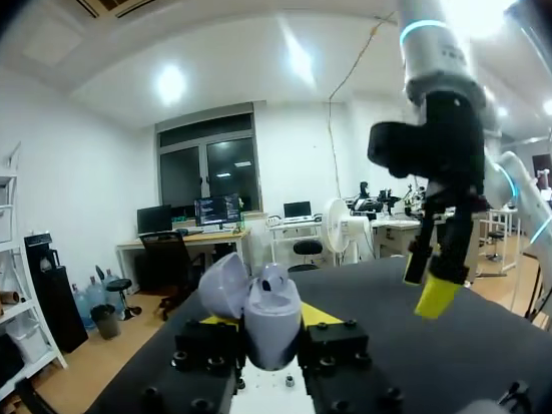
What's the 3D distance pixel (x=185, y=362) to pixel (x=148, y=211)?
Estimated: 265.6 cm.
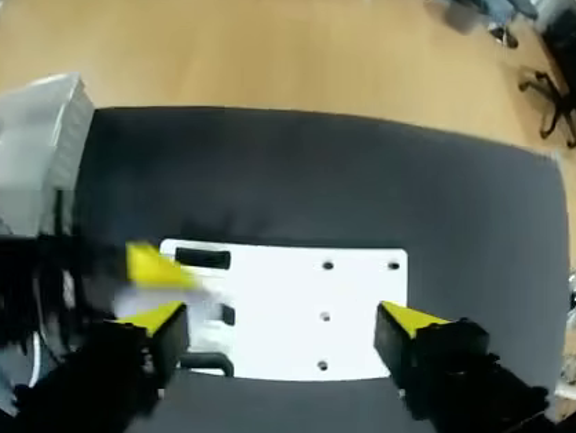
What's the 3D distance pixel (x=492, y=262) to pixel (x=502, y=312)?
Estimated: 7.8 cm.
